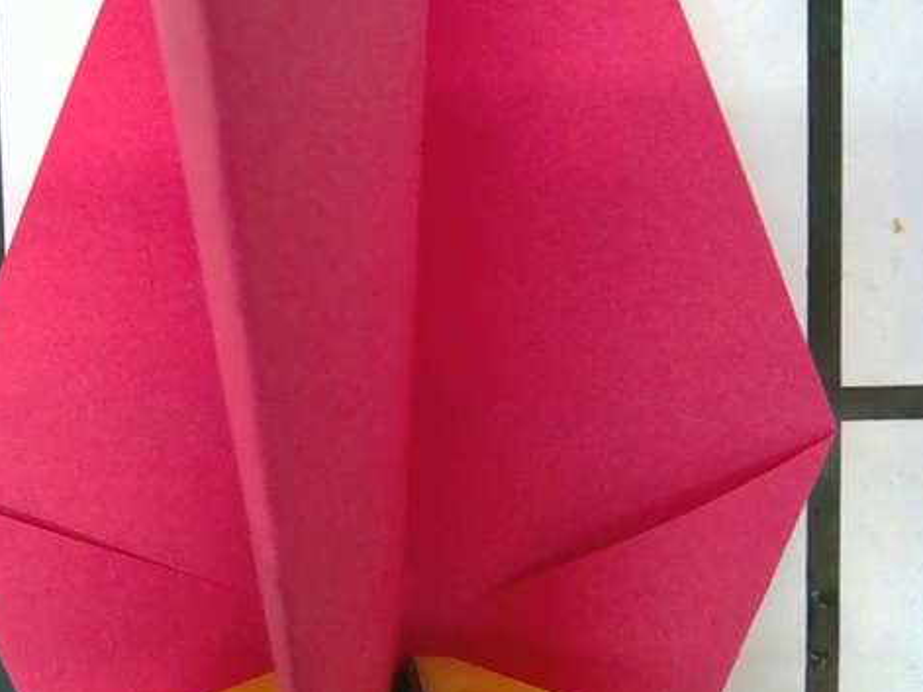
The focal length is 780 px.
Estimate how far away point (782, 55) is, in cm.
8.9
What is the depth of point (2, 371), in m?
0.089
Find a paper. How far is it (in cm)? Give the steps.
Position in the image: (420, 361)
Edge pixels: (20, 228), (793, 522)
Span in pixels = √((793 − 20)² + (522 − 228)²) = 827 px
Physical span ≈ 9.4 cm
Distance from the camera = focal length × physical span / span in pixels = 780 × 9.4 / 827 = 8.9 cm
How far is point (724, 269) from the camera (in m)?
0.085
